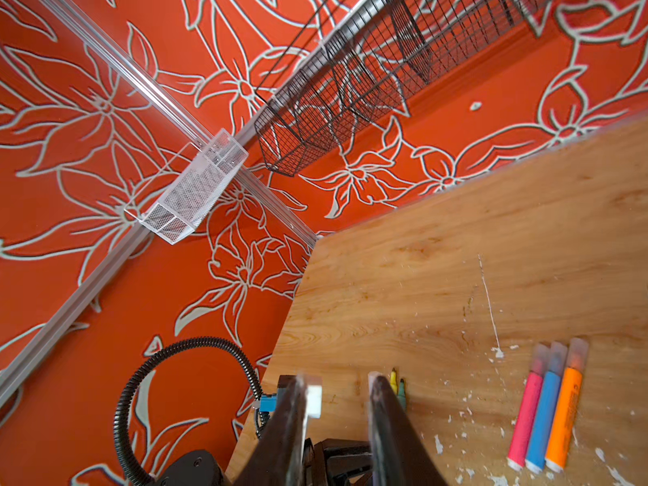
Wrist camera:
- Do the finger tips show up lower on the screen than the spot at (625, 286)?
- Yes.
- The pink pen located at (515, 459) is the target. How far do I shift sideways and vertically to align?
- Right by 193 millimeters and down by 246 millimeters.
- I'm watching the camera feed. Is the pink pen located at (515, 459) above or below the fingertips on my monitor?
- Below.
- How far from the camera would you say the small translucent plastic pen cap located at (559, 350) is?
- About 324 millimeters.
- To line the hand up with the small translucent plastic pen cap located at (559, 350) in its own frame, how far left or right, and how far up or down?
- Right by 267 millimeters and down by 173 millimeters.
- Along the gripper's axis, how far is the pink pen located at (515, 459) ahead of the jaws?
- About 96 millimeters.
